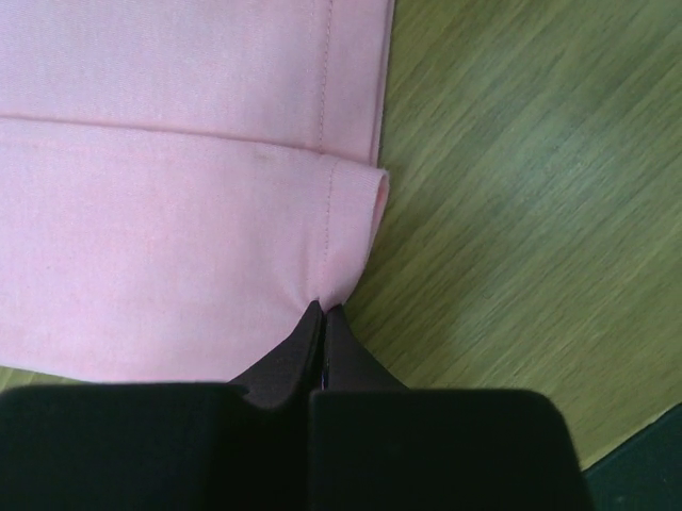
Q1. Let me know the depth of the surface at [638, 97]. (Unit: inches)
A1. 4.9 inches

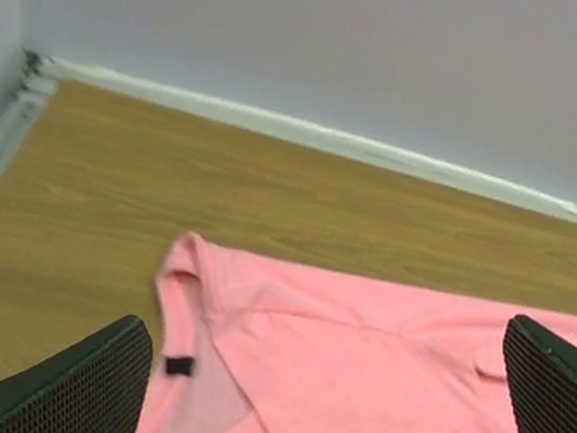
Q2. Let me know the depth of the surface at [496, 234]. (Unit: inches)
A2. 27.1 inches

